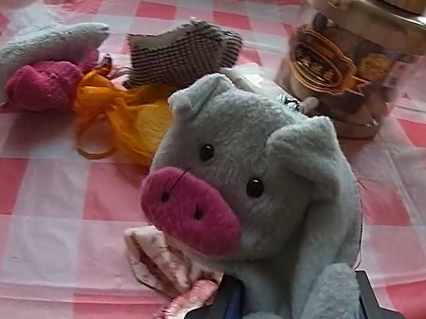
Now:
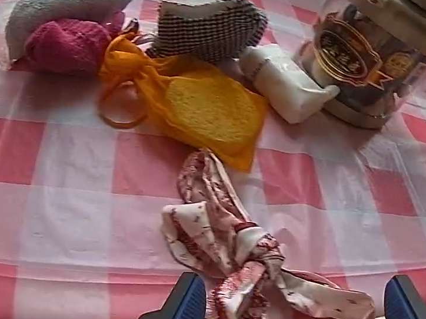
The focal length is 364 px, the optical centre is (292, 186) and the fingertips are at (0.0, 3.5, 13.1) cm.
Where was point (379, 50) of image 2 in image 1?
[352, 55]
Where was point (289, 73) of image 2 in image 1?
[261, 89]
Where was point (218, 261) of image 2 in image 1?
[174, 281]
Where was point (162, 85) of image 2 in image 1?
[129, 115]
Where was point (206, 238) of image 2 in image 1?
[162, 258]
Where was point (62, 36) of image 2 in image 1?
[36, 78]
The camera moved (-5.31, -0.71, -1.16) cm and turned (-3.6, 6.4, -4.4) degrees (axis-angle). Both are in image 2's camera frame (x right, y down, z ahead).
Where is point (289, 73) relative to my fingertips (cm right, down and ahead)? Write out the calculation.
Match in image 1: (261, 89)
Lens distortion: small
Corrected for the turn = (261, 89) rotated by (3.6, -6.4, 4.4) degrees = (227, 59)
Shift in x = 227 − 289 = -62 px
Pixels from centre = 227 − 292 = -65 px
Depth = (focal length × move right − pixels from centre × move ahead) ÷ shift = (364 × (-5.31) − (-65) × (-1.16)) ÷ (-62) = (-1932.84 − 75.4) ÷ (-62) = -2008.24 ÷ (-62) = 32.4 cm
Right of the camera ≈ -0.3 cm
Down from the camera ≈ -10.5 cm
Offset = (right, down, depth) − fingertips = (-0.3, -10.5, 32.4) − (0.0, 3.5, 13.1) = (-0.3, -14.0, 19.3) cm
Between the fingers? no
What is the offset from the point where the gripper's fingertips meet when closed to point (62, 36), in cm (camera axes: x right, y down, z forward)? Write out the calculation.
Match in image 1: (36, 78)
Lens distortion: too large to triangulate
Depth ≈ 21.1 cm
Right of the camera ≈ -16.9 cm
Down from the camera ≈ -11.0 cm
Offset = (right, down, depth) − fingertips = (-16.9, -11.0, 21.1) − (0.0, 3.5, 13.1) = (-16.9, -14.5, 8.0) cm
Between the fingers? no
